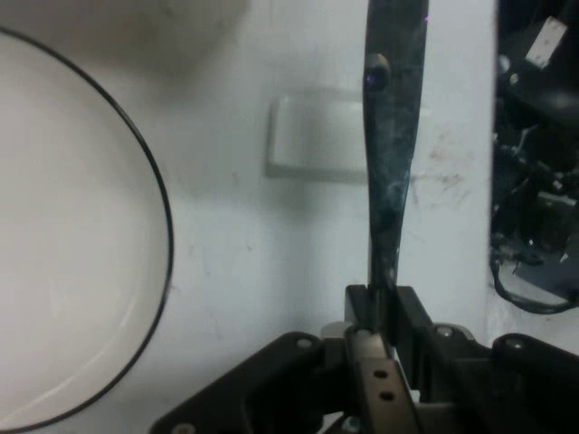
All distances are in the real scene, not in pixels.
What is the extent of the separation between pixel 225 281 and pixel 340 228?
0.201ft

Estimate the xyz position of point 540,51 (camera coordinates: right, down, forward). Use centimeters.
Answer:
(21.5, -14.2, 47.5)

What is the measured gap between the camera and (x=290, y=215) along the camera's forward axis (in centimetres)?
26.0

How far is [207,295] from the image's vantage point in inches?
10.43

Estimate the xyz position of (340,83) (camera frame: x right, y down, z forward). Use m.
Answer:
(0.023, -0.061, 0.251)

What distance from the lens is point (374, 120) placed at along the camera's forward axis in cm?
15.9

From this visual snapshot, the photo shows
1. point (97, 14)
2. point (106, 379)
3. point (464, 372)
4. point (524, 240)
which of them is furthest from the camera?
point (524, 240)

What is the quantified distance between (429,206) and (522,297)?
525mm

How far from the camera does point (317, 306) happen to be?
0.878 feet

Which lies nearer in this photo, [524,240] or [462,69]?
[462,69]

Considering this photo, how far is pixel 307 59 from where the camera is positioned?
0.249m

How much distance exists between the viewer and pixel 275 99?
0.825ft

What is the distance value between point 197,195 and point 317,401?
5.67 inches

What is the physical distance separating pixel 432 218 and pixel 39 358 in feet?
0.656

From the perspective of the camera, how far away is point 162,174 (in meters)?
0.255

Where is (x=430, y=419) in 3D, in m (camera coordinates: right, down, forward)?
(0.027, 0.039, 0.105)

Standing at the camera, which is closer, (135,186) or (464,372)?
(464,372)

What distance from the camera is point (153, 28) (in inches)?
9.64

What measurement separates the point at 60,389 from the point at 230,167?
13.5 centimetres

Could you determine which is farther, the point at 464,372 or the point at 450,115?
the point at 450,115

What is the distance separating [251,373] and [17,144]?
184 millimetres

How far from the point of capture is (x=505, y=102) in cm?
52.7

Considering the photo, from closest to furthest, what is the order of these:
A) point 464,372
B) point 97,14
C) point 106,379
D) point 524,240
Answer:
point 464,372 < point 97,14 < point 106,379 < point 524,240
